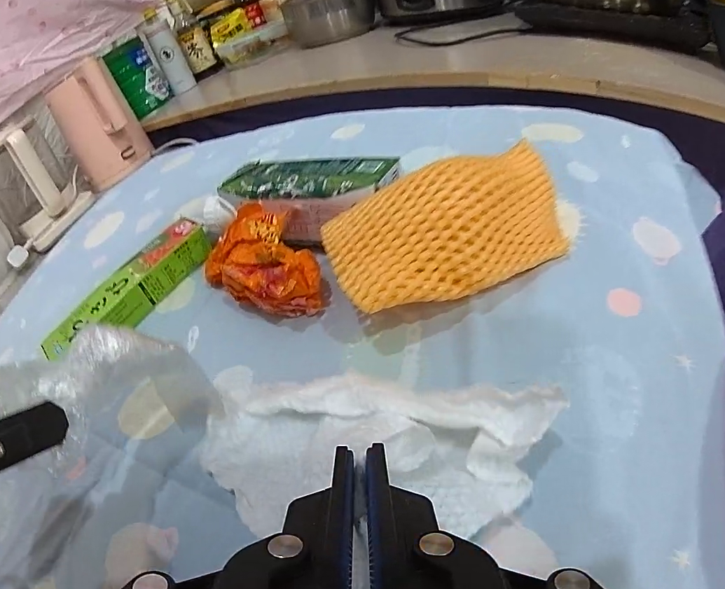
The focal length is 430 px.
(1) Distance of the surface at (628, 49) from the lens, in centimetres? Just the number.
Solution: 41.2
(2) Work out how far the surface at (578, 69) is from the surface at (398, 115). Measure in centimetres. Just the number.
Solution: 19.8
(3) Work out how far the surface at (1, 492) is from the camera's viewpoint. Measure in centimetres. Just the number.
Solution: 20.3
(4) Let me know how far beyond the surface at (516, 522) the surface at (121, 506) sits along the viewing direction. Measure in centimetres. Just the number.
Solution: 4.2
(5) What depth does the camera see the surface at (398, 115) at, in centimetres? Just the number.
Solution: 41.4
